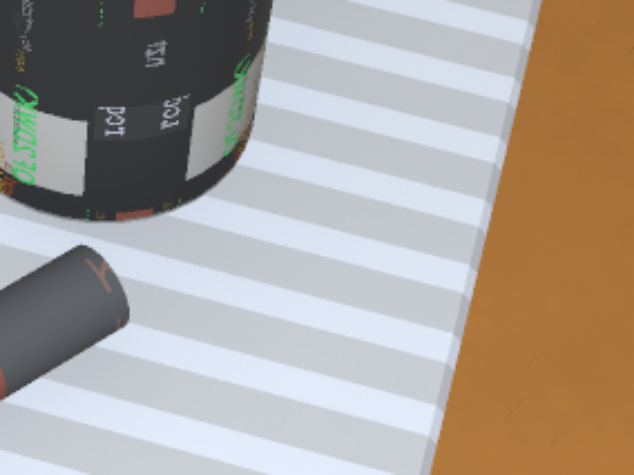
the surface at (x=507, y=328) to the surface at (x=396, y=72) dist	0.735 m
point-to-point distance the surface at (x=3, y=384)–the surface at (x=313, y=192)	0.086 m
the surface at (x=217, y=282) depth estimate	0.444 m
nearer item, the surface at (x=396, y=72) vs the surface at (x=507, y=328)	the surface at (x=396, y=72)
distance from camera to the surface at (x=313, y=192)	0.461 m
